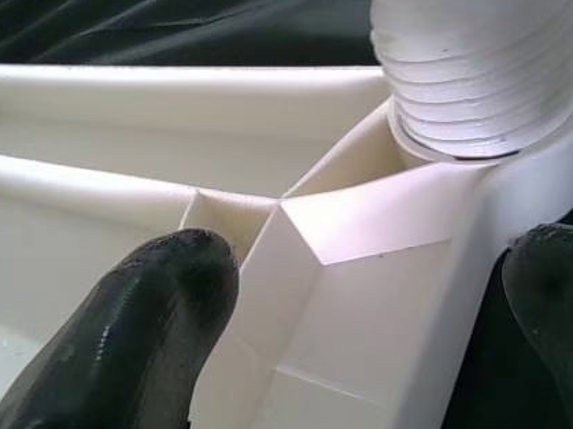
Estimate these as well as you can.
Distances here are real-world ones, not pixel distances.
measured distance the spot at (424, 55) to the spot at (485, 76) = 1.5 centimeters.
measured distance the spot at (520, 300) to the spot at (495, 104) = 5.3 centimeters.
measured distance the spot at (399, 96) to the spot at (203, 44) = 15.9 centimeters.
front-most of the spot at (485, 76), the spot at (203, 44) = The spot at (485, 76).
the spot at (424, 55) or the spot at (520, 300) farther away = The spot at (424, 55).
